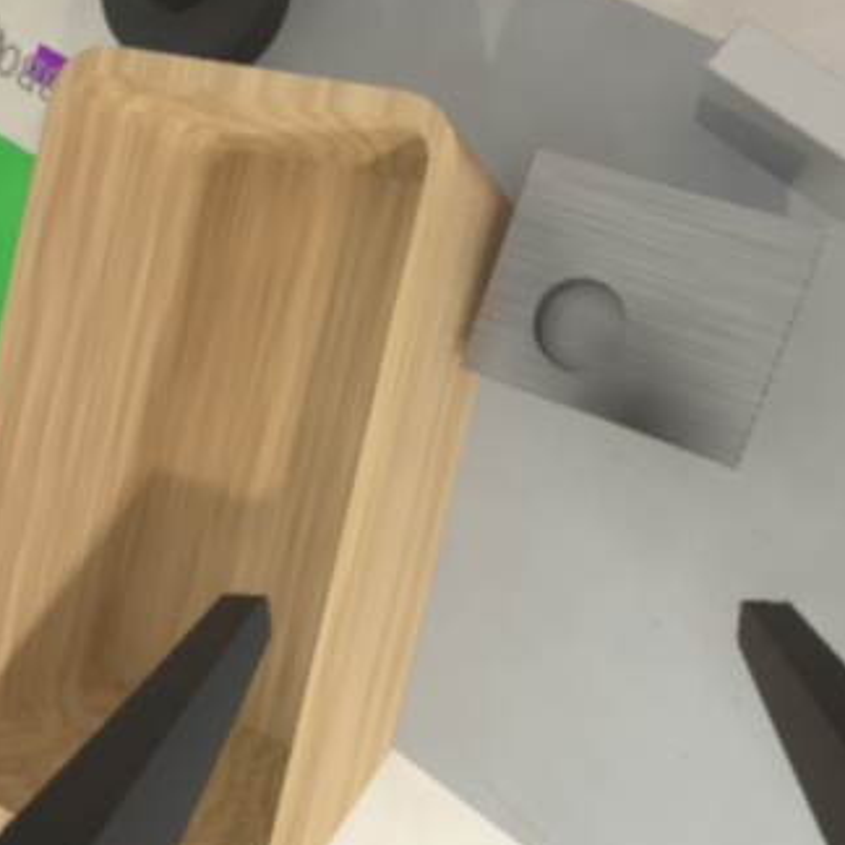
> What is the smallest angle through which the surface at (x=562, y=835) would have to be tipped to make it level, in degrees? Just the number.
0
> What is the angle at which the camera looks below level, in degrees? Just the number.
71
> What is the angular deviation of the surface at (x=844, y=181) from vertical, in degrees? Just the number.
0
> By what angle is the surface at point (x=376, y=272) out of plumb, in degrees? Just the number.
90
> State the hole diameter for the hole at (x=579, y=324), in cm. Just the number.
3.1
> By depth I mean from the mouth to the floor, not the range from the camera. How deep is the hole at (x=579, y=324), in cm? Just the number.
2.1
